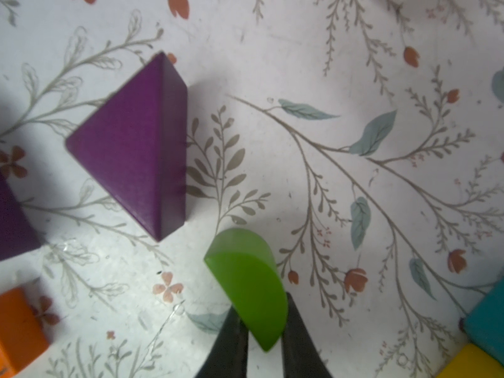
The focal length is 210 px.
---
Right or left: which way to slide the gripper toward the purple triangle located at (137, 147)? left
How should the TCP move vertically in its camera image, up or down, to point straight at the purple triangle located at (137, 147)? up
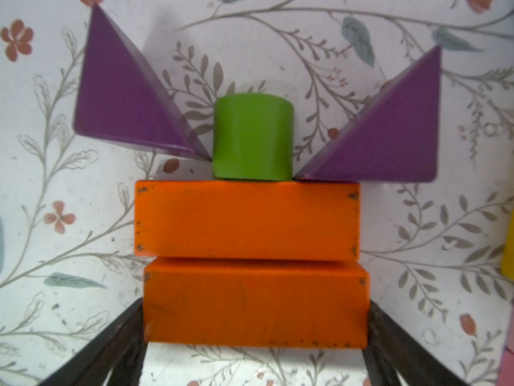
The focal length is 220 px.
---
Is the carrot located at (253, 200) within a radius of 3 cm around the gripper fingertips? no
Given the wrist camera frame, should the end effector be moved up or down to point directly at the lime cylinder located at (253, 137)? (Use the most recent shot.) up
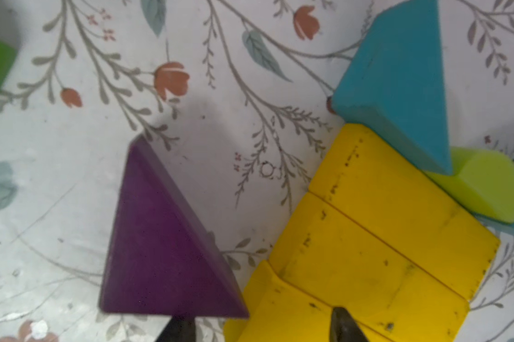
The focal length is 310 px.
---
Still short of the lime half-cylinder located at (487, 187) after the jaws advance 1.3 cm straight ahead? yes
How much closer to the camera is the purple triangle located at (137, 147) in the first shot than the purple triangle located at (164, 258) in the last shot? 2.5 cm
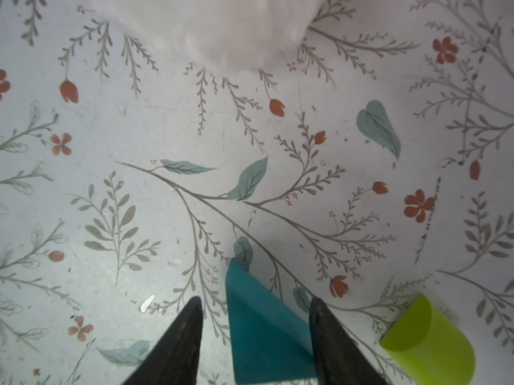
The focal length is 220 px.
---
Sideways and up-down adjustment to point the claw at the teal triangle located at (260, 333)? 0.1 cm to the right, 0.4 cm down
